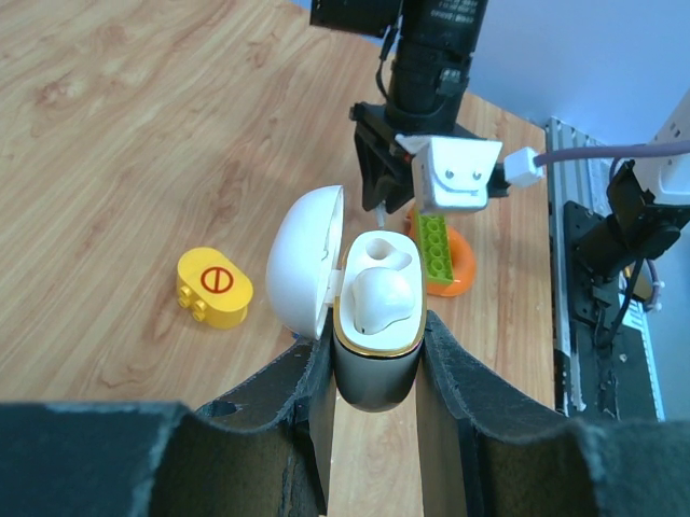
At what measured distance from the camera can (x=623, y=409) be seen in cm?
45.8

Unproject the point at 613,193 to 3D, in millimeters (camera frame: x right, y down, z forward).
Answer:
(304, -74, 502)

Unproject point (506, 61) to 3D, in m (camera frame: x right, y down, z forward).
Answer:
(0.257, -0.313, 0.721)

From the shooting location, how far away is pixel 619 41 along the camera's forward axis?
0.66 metres

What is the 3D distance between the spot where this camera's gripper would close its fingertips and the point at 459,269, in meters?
0.35

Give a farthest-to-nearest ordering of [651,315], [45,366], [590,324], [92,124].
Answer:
1. [651,315]
2. [590,324]
3. [92,124]
4. [45,366]

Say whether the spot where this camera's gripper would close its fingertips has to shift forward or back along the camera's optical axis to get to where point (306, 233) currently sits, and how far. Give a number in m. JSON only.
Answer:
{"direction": "back", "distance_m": 0.039}

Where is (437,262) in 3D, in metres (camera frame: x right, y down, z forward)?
(0.091, 0.004, 0.452)

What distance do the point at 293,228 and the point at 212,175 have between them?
0.38 metres

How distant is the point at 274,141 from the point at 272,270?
438mm

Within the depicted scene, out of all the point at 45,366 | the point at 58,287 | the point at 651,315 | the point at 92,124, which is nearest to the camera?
the point at 45,366

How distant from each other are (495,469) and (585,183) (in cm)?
73.8

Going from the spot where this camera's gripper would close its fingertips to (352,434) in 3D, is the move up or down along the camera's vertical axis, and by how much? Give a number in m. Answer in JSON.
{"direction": "down", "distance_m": 0.119}

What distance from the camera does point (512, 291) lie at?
1.662 feet

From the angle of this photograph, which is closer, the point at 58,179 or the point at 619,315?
the point at 58,179

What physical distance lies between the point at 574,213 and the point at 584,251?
0.280ft

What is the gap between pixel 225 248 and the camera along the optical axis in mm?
424

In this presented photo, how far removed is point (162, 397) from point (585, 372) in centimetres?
40.9

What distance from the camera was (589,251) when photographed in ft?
1.80

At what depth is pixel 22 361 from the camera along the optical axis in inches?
12.82

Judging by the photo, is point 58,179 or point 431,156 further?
point 58,179

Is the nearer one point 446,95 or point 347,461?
point 446,95

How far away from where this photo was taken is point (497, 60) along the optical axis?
725 millimetres

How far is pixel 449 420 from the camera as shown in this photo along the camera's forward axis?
0.08 meters

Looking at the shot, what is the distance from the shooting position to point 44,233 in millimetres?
380

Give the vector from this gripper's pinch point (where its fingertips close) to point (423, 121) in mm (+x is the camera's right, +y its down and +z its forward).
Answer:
(47, -120, 191)

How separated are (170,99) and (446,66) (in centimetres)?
31.4
